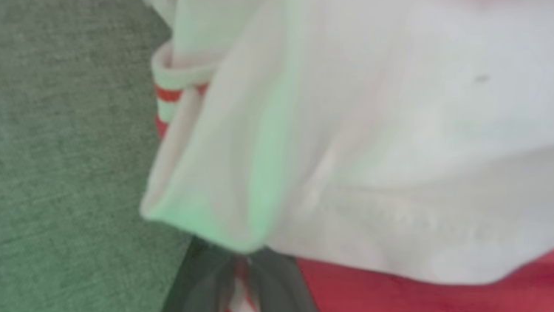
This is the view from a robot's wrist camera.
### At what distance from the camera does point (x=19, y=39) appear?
Along the camera's viewing axis, point (x=19, y=39) is 2.5 inches out.

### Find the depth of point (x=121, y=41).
The depth of point (x=121, y=41) is 2.7 inches.

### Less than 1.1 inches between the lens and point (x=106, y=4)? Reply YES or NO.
NO

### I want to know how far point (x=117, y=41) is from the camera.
The camera's distance to point (x=117, y=41) comes out to 2.7 inches.

